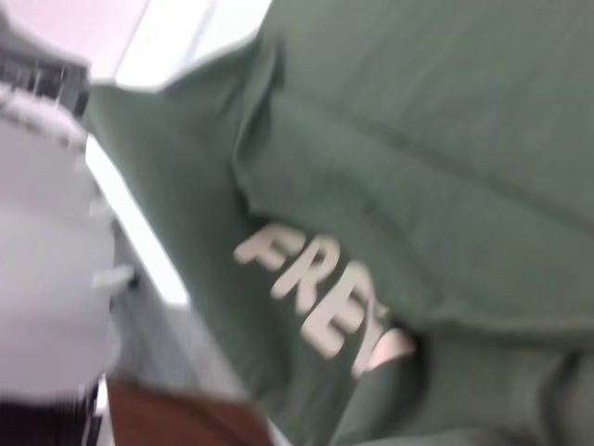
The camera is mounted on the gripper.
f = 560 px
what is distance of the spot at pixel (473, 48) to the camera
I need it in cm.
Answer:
about 33.6 centimetres
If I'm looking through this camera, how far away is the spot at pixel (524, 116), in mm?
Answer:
about 296 millimetres
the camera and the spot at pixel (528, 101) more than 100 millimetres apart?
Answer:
yes
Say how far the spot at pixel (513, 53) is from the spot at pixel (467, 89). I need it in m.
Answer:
about 0.031 metres
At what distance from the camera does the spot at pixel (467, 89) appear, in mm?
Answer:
about 330 millimetres
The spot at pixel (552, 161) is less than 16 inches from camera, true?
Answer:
yes
